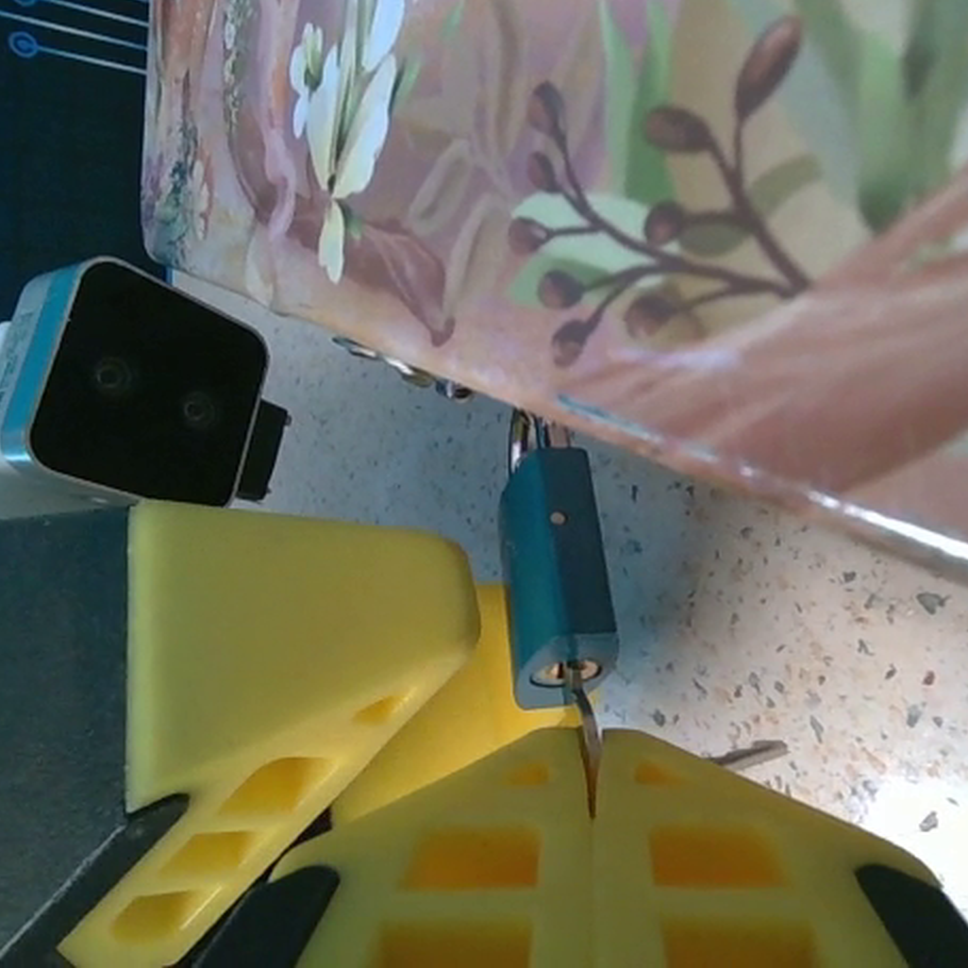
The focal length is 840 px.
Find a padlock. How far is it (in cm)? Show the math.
Position in the image: (562, 618)
Edge pixels: (502, 562), (604, 552)
Size in pixels = sqrt((604 - 502)^2 + (562 - 552)^2) = 102 px
Real size ≈ 1.2 cm
Depth = focal length * real size / size in pixels = 840 * 1.2 / 102 = 9.9 cm
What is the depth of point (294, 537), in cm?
9.5
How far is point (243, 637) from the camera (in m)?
0.088
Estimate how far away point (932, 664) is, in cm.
12.6
